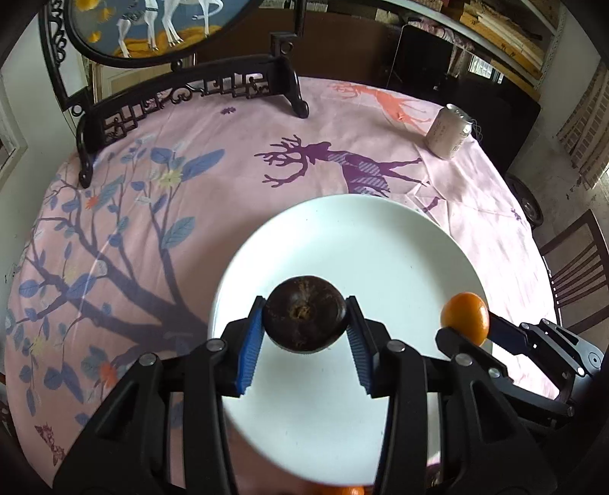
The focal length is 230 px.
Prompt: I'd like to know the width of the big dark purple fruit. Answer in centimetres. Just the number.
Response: 4

